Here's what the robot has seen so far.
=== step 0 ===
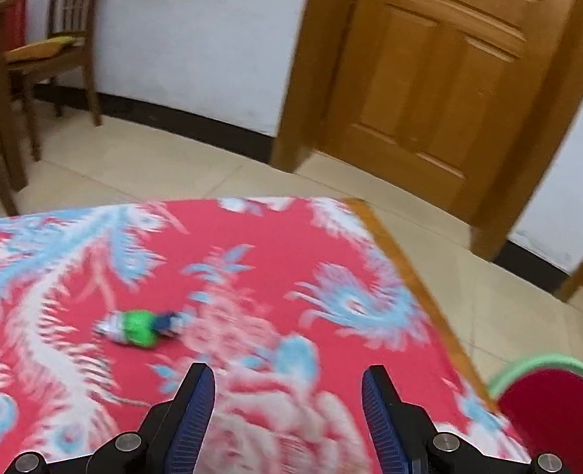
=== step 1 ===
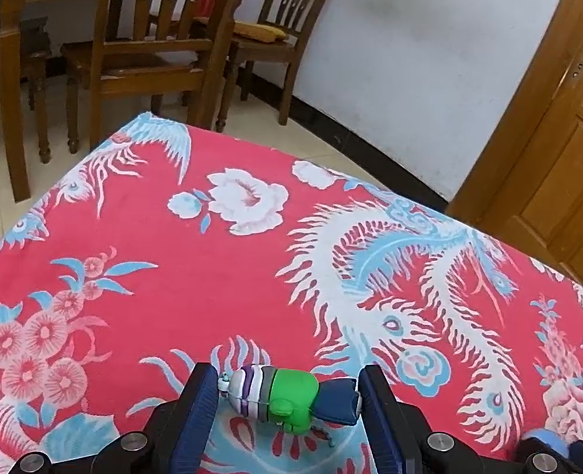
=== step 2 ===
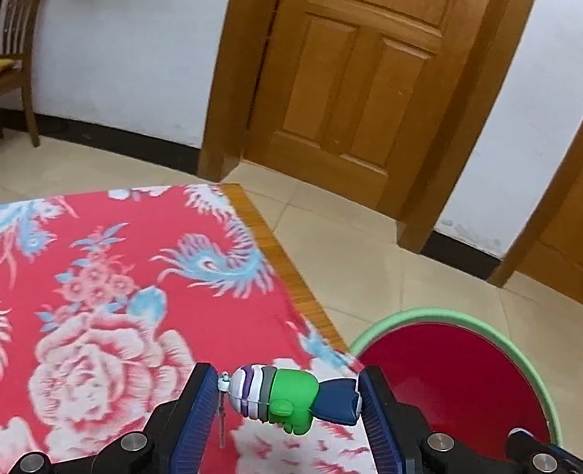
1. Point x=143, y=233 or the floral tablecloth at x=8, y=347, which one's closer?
the floral tablecloth at x=8, y=347
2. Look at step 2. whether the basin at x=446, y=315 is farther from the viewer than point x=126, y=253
yes
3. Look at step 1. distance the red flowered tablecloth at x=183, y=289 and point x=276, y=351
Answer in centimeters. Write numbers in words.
six centimetres
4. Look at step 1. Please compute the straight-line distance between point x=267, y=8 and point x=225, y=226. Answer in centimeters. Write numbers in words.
one hundred eighty-three centimetres
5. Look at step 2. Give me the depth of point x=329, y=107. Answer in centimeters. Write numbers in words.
one hundred forty-seven centimetres
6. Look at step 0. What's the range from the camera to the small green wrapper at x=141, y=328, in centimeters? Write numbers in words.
eighteen centimetres
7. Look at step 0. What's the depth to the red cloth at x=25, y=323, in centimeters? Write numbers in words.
eighteen centimetres
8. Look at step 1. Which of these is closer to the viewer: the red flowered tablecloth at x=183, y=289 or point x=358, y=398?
point x=358, y=398
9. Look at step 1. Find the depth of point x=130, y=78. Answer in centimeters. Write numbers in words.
eighty-one centimetres
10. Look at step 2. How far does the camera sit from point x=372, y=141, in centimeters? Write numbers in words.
one hundred forty-nine centimetres
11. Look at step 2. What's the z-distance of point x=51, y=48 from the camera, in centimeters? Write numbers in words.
one hundred twenty-six centimetres
